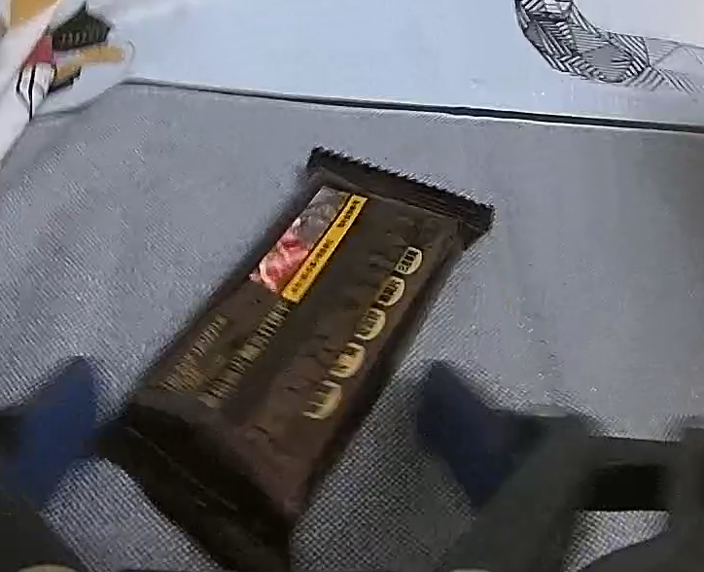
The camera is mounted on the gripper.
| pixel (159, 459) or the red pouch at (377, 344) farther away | Red pouch not visible |
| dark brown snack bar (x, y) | (311, 318) |
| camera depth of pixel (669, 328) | 19.4 centimeters |
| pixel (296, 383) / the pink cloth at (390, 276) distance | Not in this picture |
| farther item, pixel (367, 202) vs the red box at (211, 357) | Not in this picture |
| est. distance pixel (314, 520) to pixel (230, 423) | 2.7 centimeters |
